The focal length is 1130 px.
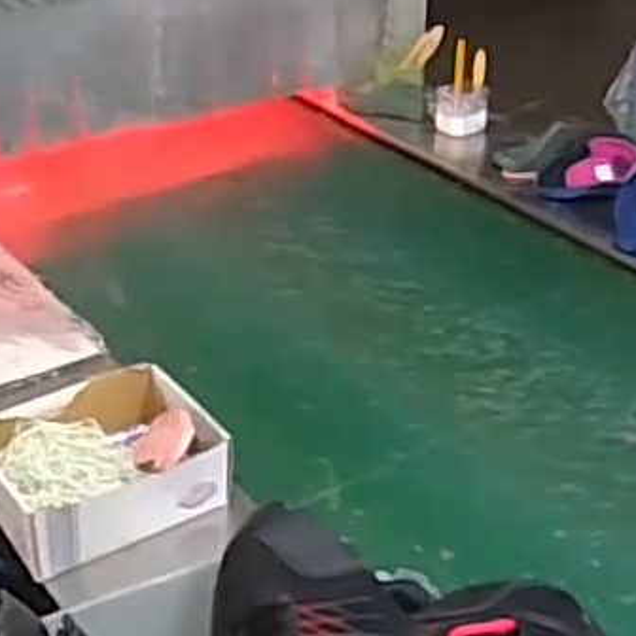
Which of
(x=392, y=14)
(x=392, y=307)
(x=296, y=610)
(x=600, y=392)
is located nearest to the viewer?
(x=296, y=610)

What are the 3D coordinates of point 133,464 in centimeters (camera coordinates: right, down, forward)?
(-20.7, 16.4, 127.7)

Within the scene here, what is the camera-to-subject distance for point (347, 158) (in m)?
2.173

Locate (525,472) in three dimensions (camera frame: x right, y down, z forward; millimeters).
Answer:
(249, 185, 1371)

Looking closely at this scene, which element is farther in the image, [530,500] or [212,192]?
[212,192]

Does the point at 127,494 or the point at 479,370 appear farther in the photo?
the point at 479,370

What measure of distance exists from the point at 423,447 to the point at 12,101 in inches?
39.52

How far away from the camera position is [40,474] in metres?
1.235

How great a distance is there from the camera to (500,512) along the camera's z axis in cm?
130.1

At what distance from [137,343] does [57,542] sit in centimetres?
50.1

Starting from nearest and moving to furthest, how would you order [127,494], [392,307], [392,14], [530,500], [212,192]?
1. [127,494]
2. [530,500]
3. [392,307]
4. [212,192]
5. [392,14]

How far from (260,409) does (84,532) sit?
1.194ft

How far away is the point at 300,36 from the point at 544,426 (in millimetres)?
1121

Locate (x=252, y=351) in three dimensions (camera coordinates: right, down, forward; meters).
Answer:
(-0.093, 0.047, 1.613)

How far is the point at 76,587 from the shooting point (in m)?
1.180

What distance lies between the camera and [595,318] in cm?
174.7

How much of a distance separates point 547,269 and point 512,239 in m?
0.105

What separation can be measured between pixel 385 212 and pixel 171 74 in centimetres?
49.4

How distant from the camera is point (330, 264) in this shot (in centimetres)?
176.4

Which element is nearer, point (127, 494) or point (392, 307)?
point (127, 494)

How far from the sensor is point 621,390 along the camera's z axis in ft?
5.078

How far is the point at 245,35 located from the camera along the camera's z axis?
2203mm

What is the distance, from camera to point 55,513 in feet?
3.777
